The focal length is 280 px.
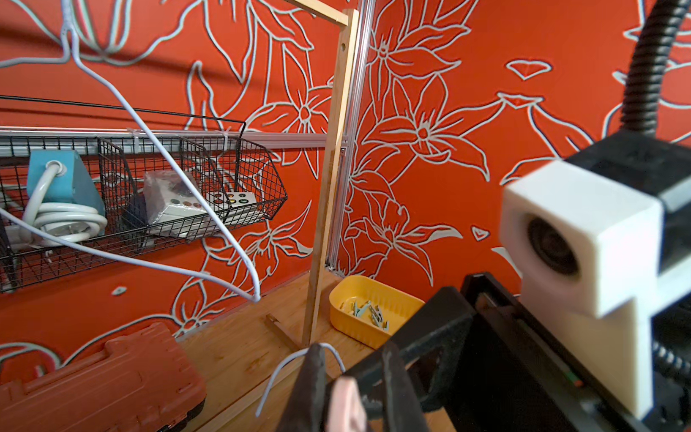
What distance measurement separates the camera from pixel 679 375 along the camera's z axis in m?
0.121

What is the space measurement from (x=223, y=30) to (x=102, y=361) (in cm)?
55.8

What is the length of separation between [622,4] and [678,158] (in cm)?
69.0

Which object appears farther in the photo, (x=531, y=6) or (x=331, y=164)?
(x=531, y=6)

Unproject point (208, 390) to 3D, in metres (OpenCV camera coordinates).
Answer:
(-0.240, 0.286, 0.532)

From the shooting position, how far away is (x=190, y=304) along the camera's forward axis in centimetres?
64.9

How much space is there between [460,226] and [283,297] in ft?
1.664

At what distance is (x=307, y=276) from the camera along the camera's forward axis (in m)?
0.881

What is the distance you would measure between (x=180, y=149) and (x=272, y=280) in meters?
0.446

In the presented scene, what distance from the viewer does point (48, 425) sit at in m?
0.401

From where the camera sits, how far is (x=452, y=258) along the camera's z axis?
775 mm

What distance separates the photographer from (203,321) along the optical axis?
683 millimetres

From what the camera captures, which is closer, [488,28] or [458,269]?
[488,28]

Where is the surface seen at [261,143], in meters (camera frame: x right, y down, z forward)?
(-0.183, -0.152, 0.627)

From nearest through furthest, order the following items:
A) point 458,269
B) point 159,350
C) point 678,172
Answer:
1. point 678,172
2. point 159,350
3. point 458,269

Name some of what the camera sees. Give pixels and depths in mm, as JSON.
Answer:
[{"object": "pale pink clothespin", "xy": [350, 417], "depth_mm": 67}]

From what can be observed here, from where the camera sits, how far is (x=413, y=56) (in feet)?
2.399

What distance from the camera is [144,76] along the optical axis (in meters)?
0.440
